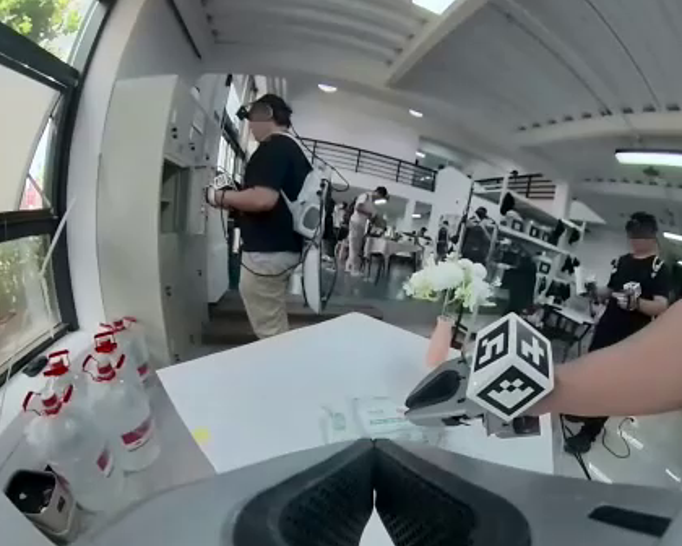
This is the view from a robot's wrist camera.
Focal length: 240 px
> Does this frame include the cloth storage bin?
no
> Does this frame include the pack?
yes
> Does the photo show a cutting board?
no
